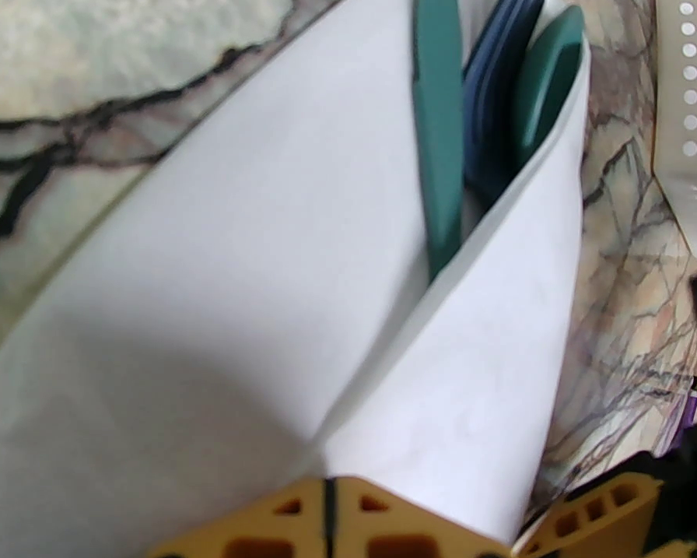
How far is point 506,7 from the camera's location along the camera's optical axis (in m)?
0.11

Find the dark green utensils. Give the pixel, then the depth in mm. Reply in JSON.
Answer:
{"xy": [439, 113], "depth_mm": 97}

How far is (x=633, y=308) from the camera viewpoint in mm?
235

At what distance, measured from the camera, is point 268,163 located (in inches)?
3.05

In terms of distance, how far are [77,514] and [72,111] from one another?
57 millimetres

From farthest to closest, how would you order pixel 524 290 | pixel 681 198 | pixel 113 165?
pixel 681 198, pixel 524 290, pixel 113 165

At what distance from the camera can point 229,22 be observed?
69mm

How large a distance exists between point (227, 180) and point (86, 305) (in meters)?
0.03

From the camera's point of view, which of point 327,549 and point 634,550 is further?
point 634,550

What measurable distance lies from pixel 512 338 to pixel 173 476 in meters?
0.08

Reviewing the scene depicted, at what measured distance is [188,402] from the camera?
7.5cm

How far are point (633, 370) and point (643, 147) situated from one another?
124 mm

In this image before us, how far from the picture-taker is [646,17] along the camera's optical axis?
0.717 ft

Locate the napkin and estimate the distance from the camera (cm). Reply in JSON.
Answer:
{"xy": [229, 324], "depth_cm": 7.7}

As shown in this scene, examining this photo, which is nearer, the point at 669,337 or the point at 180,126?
the point at 180,126

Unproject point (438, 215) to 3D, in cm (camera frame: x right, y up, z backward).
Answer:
(1.8, 1.2, -10.2)

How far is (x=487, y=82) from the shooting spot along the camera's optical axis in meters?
0.10

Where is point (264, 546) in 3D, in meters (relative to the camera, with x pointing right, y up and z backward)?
(-0.012, -0.042, -0.072)

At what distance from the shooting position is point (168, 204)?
2.66 inches
